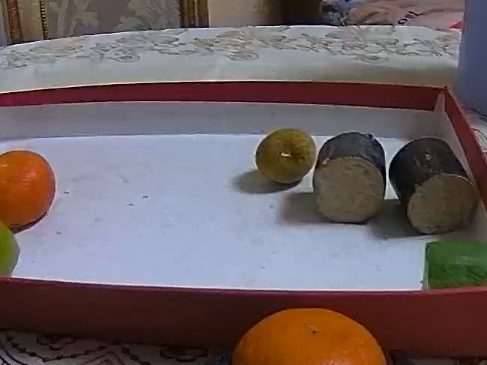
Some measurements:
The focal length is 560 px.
(1) If this photo were printed on thin paper and held up to a light, would the dark cylindrical chunk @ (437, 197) look to the left or right of the yellow-green fruit @ (288, 149) when seen from the back?
Solution: left
(2) After swapping the yellow-green fruit @ (288, 149) with the dark cylindrical chunk, is the yellow-green fruit @ (288, 149) on the left or right side of the dark cylindrical chunk, as seen by the camera?
Solution: right
